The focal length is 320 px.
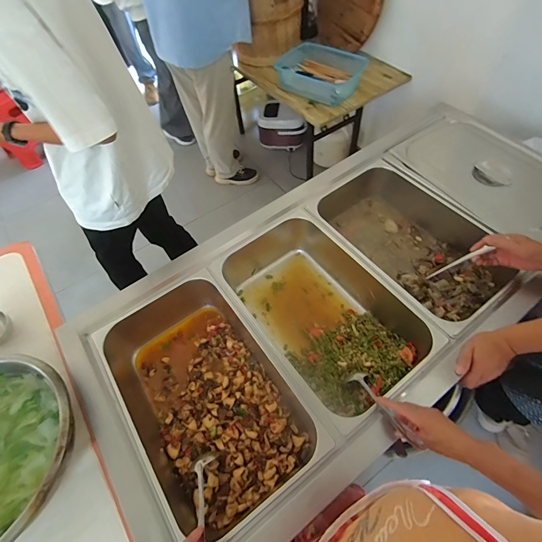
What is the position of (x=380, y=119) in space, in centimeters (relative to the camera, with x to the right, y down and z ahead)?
(60.8, -84.3, 179.2)

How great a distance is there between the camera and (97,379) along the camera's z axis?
0.691 metres

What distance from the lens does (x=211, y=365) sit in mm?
820

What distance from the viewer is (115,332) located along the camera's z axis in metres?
0.763

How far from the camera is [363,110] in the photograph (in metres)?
1.800

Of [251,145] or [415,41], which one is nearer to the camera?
[415,41]

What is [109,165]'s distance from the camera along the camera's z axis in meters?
0.836

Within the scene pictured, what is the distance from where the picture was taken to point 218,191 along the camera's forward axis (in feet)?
8.190

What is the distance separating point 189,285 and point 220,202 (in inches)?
69.76

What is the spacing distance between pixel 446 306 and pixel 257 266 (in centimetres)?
52.7

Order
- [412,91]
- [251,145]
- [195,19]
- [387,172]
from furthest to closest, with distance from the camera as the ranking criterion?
[251,145], [412,91], [195,19], [387,172]

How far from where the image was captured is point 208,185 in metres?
2.451

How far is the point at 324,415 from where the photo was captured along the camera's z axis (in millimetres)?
625

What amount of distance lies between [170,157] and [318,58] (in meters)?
0.982

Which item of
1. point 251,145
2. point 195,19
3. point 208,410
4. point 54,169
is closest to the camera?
point 208,410

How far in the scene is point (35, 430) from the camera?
62.7 centimetres

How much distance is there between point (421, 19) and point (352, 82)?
1.395 feet

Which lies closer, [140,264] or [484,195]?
[484,195]

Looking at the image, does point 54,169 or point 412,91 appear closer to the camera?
point 54,169

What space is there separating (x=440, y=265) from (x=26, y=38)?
1.028 metres

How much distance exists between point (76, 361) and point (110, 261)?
1.847 feet

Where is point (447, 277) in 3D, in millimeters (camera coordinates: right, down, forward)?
(480, 17, 879)

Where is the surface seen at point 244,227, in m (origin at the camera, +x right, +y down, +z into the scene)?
(-0.128, -0.211, 1.568)
